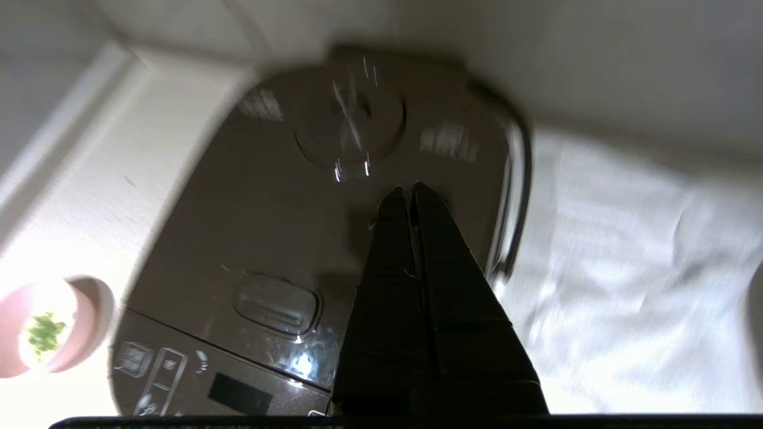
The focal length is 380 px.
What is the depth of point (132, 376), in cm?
25.0
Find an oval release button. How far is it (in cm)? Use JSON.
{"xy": [278, 304], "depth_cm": 24.6}
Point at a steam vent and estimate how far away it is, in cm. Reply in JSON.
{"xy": [351, 119], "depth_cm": 28.7}
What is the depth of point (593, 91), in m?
0.413
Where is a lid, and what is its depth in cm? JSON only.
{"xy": [269, 208], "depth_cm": 27.3}
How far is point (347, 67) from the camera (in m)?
0.305
